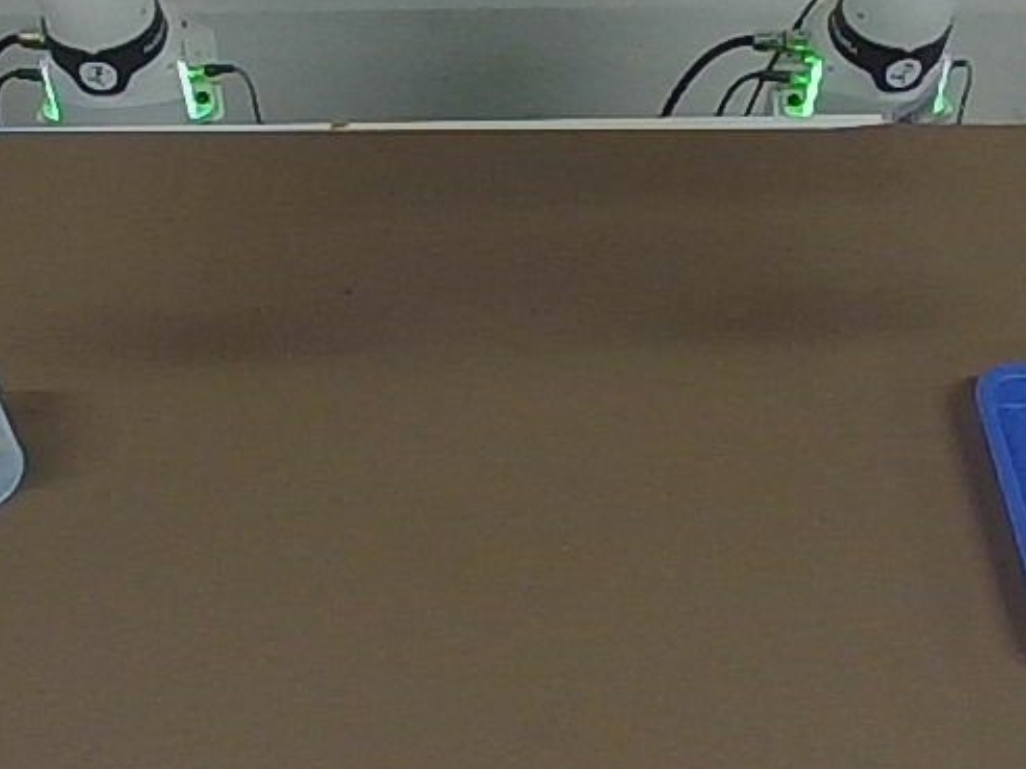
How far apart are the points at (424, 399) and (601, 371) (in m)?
0.151
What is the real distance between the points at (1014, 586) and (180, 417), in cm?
66.5
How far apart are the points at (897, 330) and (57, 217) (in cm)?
75.9
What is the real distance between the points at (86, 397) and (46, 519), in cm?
11.3
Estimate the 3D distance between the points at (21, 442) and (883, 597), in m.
0.679
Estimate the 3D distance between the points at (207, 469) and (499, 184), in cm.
39.1
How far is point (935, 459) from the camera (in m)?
1.034
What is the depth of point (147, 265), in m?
1.138
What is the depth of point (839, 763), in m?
0.891
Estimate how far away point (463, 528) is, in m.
0.992
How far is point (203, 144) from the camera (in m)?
1.226
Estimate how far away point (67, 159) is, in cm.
121.0
